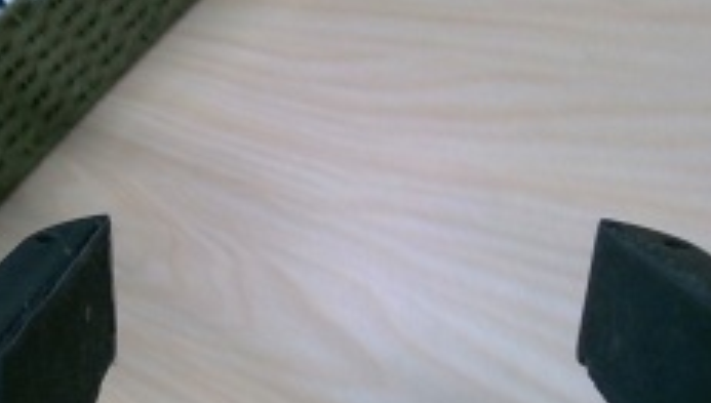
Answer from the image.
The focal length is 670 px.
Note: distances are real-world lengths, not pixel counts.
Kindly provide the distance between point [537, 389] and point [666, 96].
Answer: A straight line from point [537, 389] to point [666, 96] would be 118 millimetres long.
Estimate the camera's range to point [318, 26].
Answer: Along the camera's viewing axis, point [318, 26] is 351 millimetres out.
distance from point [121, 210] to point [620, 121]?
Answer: The straight-line distance between point [121, 210] and point [620, 121] is 216 millimetres.
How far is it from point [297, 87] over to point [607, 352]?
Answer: The estimated distance from point [607, 352] to point [297, 87] is 248 millimetres.
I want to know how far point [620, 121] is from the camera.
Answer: The distance from the camera to point [620, 121] is 247 millimetres.
